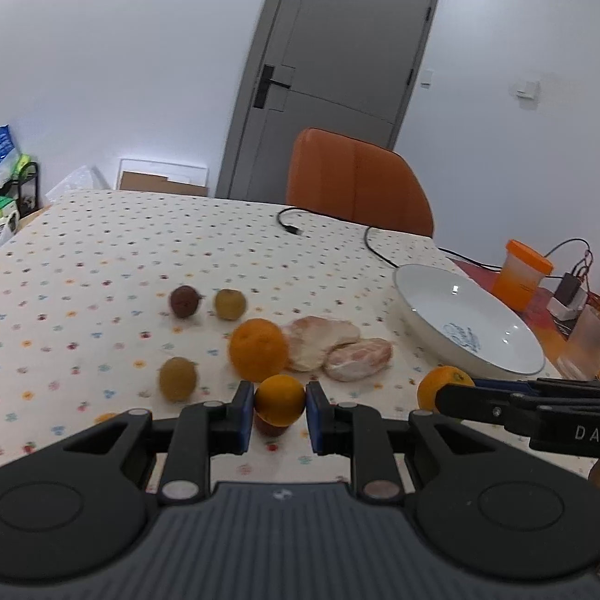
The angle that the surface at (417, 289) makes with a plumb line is 53°.
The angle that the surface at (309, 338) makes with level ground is 17°.
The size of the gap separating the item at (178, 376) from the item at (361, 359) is 0.10 m.
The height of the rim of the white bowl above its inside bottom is 0.03 m.
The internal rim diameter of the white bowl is 0.20 m.
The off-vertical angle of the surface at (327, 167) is 27°.
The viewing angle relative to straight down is 60°.
